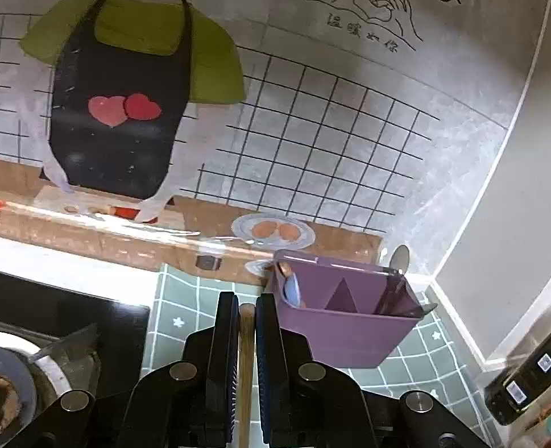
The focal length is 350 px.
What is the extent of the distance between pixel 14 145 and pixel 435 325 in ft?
2.178

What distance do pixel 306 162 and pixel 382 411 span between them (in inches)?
14.79

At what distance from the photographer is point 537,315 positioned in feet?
1.267

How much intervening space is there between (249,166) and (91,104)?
0.202m

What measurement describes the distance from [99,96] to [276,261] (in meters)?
0.275

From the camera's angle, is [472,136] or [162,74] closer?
[162,74]

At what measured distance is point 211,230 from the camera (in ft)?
1.490

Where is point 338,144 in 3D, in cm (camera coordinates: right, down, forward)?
(7.8, -9.7, 41.7)

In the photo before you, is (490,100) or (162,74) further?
(490,100)

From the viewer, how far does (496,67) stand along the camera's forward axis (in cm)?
38.7

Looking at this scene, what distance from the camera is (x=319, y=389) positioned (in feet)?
0.236

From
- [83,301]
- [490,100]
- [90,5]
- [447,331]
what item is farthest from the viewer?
[447,331]

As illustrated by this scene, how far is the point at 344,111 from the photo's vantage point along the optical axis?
0.395 meters

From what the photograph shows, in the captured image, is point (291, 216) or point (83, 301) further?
point (291, 216)

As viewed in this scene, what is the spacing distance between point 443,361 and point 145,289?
0.441m

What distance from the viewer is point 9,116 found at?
1.052ft

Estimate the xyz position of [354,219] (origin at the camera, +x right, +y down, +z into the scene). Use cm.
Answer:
(11.1, -0.5, 48.3)

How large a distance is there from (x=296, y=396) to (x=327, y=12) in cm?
37.5

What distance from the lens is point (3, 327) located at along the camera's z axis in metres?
0.277

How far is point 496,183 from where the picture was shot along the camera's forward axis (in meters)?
0.470

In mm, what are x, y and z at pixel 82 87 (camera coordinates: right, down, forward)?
(-214, -152, 327)

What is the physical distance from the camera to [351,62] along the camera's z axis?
1.195ft

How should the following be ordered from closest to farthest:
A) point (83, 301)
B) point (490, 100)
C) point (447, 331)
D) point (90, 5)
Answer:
point (90, 5)
point (83, 301)
point (490, 100)
point (447, 331)
